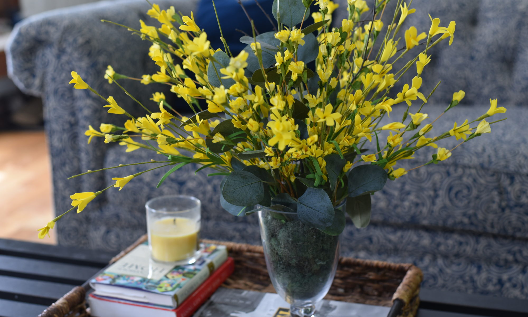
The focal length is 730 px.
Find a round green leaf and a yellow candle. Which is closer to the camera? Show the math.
Round green leaf: pixel (225, 132), depth ≈ 90.4 cm
Yellow candle: pixel (173, 238), depth ≈ 112.6 cm
Comparison: 90.4 < 112.6
Closer to the camera: round green leaf
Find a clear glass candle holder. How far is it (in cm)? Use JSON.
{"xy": [173, 228], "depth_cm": 113.8}
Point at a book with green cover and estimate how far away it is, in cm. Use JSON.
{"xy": [156, 276], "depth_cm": 110.0}
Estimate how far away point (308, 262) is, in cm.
95.8
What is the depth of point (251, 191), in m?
0.896
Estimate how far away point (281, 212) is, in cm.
93.6
